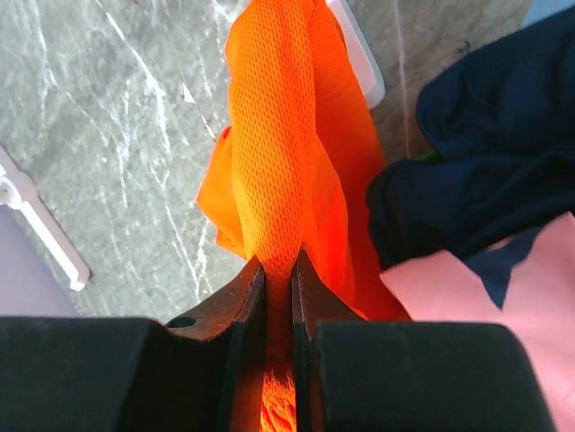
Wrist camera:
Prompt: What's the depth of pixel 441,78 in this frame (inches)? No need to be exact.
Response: 8in.

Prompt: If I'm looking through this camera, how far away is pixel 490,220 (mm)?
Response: 176mm.

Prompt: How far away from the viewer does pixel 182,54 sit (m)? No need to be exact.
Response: 0.34m.

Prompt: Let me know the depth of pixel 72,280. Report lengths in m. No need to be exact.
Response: 0.57m.

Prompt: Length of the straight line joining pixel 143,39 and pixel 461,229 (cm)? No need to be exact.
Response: 35cm.

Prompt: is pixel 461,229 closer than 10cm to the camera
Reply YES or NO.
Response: NO.

